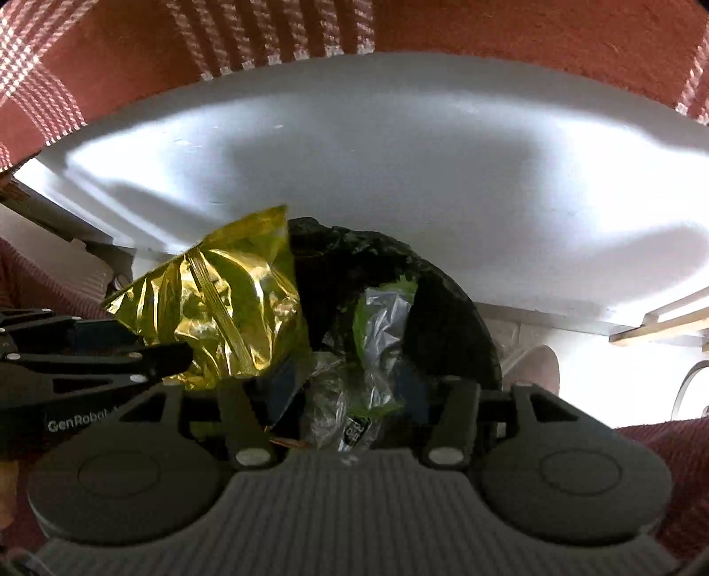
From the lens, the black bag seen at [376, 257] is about 254 mm away.
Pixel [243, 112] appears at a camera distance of 219 mm.
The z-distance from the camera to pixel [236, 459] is 54 mm.
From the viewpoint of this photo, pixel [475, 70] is 144 mm away.
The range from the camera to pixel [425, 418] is 87 mm.
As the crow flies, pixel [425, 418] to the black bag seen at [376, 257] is 177 mm.
